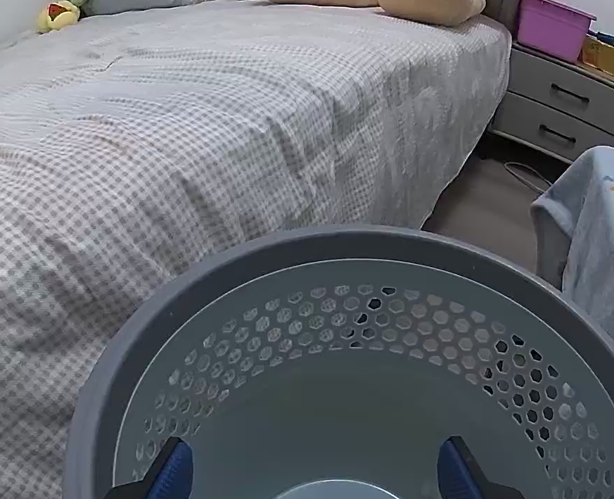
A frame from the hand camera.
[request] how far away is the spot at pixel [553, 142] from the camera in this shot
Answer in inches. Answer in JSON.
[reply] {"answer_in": 49.2}
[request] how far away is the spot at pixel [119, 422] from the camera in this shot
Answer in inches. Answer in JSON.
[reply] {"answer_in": 6.0}
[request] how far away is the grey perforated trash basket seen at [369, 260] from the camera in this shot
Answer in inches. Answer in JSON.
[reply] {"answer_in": 9.8}
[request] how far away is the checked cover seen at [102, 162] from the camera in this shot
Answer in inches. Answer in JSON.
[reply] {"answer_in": 9.5}
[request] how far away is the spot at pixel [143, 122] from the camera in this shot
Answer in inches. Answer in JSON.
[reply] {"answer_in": 10.9}
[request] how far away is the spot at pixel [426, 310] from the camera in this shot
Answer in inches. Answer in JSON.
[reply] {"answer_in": 10.2}
